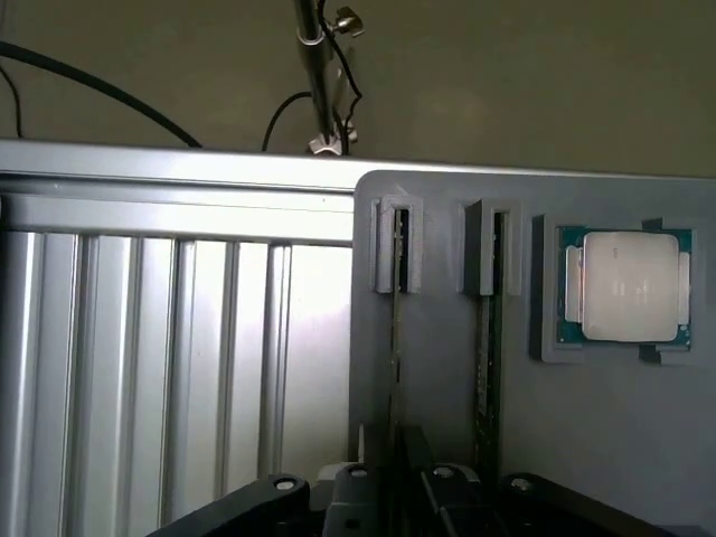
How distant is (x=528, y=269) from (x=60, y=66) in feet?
0.996

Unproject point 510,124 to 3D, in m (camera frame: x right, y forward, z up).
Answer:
(0.369, 1.053, 0.358)

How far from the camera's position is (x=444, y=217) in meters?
0.179

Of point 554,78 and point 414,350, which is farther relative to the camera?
point 554,78

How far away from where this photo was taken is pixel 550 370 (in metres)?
0.180

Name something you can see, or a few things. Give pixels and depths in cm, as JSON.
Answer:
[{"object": "ram", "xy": [394, 337], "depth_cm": 17.3}]

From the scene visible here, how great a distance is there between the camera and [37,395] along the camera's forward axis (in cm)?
17.9

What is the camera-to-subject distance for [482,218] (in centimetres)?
16.0

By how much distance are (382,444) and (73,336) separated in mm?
134

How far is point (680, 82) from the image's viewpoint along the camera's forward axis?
1076mm

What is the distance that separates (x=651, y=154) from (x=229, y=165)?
1196mm

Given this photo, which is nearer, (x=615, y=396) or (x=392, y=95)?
(x=615, y=396)

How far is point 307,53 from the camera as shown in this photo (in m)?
0.374

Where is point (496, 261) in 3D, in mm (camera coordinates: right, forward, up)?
(52, 163, 5)

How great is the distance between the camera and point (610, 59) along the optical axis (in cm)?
107.1

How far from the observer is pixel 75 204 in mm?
181

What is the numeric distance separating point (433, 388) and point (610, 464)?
0.264 ft
